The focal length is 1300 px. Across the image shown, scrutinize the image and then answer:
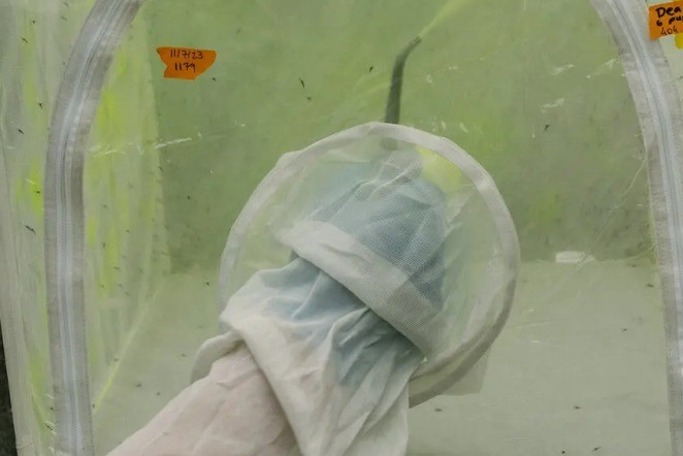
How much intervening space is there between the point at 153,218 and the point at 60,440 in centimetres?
41

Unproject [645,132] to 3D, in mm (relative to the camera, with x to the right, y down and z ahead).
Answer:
(359, -114, 1550)

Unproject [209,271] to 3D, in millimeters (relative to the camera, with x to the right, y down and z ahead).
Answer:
(-213, 70, 2094)

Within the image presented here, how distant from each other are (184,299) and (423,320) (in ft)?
2.22

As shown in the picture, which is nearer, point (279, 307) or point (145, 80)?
point (279, 307)

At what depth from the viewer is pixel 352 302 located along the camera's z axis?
151cm

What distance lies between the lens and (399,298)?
4.94 ft

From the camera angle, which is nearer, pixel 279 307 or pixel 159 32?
pixel 279 307

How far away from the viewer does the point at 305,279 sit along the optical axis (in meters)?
1.54

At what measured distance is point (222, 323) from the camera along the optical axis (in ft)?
5.03

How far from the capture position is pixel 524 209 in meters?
1.72

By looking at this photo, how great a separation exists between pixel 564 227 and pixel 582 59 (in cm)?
23

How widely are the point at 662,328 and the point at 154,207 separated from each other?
2.67ft

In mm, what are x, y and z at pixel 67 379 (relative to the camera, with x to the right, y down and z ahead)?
(-382, 210, 1808)

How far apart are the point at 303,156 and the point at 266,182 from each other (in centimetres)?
7

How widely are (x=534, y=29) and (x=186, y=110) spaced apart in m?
0.53

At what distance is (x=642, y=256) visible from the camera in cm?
170

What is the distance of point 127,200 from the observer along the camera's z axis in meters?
2.01

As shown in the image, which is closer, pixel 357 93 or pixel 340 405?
pixel 340 405

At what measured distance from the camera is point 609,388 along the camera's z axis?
1731 millimetres

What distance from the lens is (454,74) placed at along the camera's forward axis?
1735 millimetres
